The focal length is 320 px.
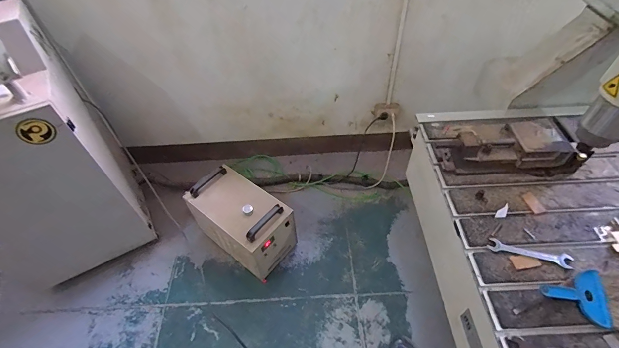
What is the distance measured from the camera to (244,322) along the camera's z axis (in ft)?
4.862

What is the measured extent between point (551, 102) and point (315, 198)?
1.189 meters

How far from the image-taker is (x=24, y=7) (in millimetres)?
1202

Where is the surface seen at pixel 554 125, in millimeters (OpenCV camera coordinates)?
(741, -148, 972)

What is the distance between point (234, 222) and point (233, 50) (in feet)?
2.987

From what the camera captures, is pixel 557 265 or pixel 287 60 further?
pixel 287 60

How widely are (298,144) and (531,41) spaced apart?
130.5 centimetres

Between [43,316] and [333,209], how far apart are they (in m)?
1.499

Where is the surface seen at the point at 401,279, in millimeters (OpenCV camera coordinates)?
(444, 511, 1550)

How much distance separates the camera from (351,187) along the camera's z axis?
1900mm

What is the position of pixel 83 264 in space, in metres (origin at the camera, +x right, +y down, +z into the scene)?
(-1.121, 0.449, 1.594)

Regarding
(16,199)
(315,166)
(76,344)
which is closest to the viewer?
(16,199)

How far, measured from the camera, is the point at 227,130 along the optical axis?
203.5 cm

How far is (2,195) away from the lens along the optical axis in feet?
4.128

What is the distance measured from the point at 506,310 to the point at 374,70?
1.278 metres

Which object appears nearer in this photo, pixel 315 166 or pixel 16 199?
pixel 16 199

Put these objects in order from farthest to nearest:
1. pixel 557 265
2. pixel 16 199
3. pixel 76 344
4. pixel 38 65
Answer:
pixel 76 344, pixel 16 199, pixel 38 65, pixel 557 265

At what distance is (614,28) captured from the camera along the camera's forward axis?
38.19 inches

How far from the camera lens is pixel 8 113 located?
1002mm

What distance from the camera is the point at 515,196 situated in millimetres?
928

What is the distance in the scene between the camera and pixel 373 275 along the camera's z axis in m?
1.577

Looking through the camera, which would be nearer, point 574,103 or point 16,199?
point 574,103

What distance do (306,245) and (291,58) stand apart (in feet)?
3.239
